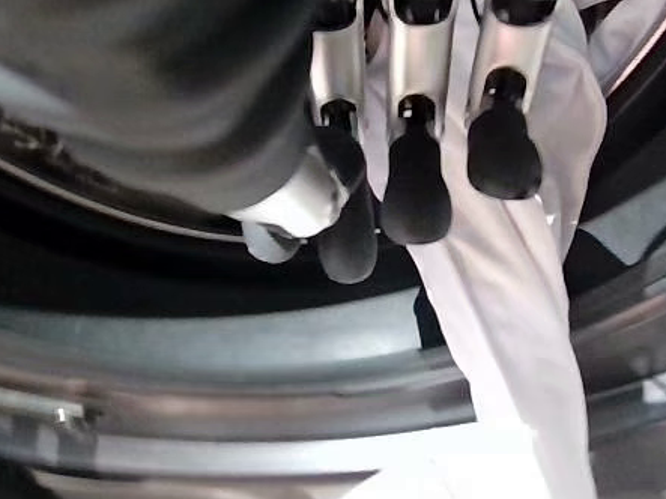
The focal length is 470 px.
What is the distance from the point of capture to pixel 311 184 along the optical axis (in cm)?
9.8

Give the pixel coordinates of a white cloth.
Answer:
(526,244)

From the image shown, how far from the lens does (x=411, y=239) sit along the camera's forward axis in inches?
4.79

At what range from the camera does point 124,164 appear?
0.071 meters

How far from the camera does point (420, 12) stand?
0.371ft

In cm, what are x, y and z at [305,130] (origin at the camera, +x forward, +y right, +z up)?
(8.8, -0.5, 2.2)

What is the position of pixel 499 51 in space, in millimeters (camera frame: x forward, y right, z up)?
(110, 40, 47)

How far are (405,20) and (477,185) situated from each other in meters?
0.045

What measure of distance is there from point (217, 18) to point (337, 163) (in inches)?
2.13

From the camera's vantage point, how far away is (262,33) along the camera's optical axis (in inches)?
2.43

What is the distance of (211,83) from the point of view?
61 millimetres

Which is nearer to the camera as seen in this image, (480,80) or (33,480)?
(480,80)

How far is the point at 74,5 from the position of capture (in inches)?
1.81

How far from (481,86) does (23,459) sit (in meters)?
0.245

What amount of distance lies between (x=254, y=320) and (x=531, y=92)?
0.166m

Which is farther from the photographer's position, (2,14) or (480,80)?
(480,80)

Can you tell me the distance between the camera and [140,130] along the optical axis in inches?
2.49

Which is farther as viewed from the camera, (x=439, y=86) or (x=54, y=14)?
(x=439, y=86)
